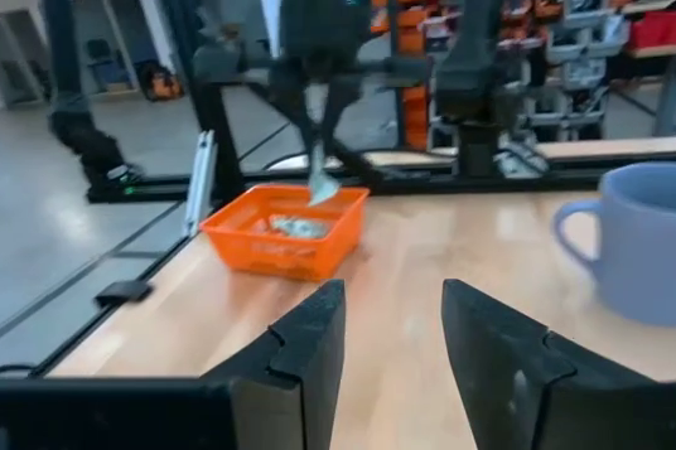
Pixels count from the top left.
Quick one: is the blue cup seen at (662,259) leftward of the tool tip?
no

Does aligning the hand with the orange basket seen at (256,250) involve moving right?
no

Would the gripper still be short of the blue cup seen at (662,259) after advancing 30cm in the direction it points?
no

how far in front of the tool tip is the orange basket seen at (256,250), along the approach
(Unit: centimetres) Use a full sentence.
Measured along the approach axis, the fingertips are short of the orange basket seen at (256,250) by 27.6cm.

